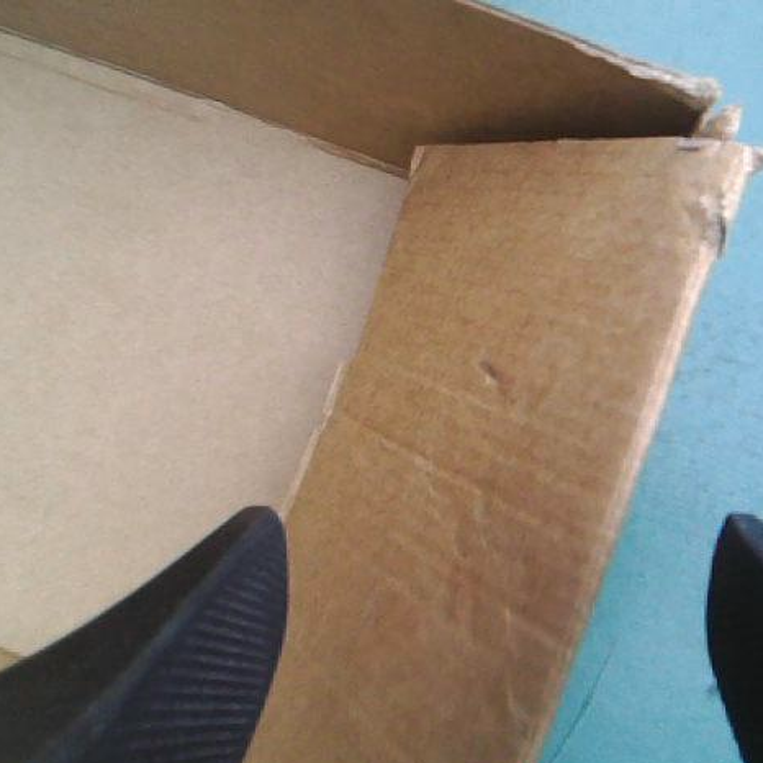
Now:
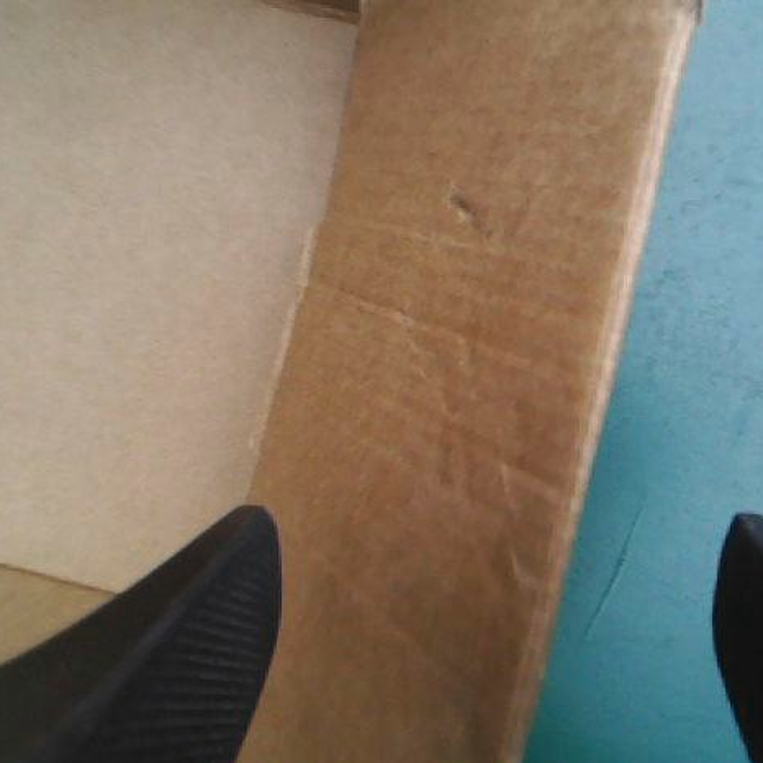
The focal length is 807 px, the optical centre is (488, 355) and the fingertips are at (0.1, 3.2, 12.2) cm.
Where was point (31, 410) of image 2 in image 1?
[37, 496]
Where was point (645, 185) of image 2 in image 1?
[659, 387]
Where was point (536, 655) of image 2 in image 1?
out of view
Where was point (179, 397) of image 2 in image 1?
[182, 499]
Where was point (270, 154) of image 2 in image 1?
[301, 282]
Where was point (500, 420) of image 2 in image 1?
[508, 570]
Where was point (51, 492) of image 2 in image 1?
[45, 577]
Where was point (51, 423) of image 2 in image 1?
[54, 510]
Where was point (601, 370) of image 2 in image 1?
[604, 540]
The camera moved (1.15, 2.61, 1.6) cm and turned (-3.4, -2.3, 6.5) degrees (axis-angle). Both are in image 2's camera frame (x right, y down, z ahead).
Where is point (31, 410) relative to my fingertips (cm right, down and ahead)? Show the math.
Same point in image 1: (37, 496)
Lens distortion: small
Corrected for the turn = (37, 496) rotated by (3.4, 2.3, -6.5) degrees = (98, 491)
Shift in y = 491 - 410 = 81 px
Pixels from centre = 491 - 355 = 136 px
Depth = (focal length * move down - pixels from centre * move ahead) / shift = (807 * 2.61 - 136 * 1.6) / 81 = (2106.27 - 217.6) / 81 = 1888.67 / 81 = 23.3 cm
Right of the camera ≈ -13.0 cm
Down from the camera ≈ 1.6 cm
Offset = (right, down, depth) - fingertips = (-13.0, 1.6, 23.3) - (0.1, 3.2, 12.2) = (-13.1, -1.6, 11.1) cm
Between the fingers? no
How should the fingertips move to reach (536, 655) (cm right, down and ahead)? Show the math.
Same point in image 1: out of view, so can't triangulate
Depth ≈ 11.4 cm
Right of the camera = (x - centre x) * depth / focal length = (536 - 488) * 11.4 / 807 = 0.7 cm
Down from the camera = (y - centre y) * depth / focal length = (655 - 355) * 11.4 / 807 = 4.2 cm
Offset = (right, down, depth) - fingertips = (0.7, 4.2, 11.4) - (0.1, 3.2, 12.2) = (0.6, 1.0, -0.8) cm
Between the fingers? yes
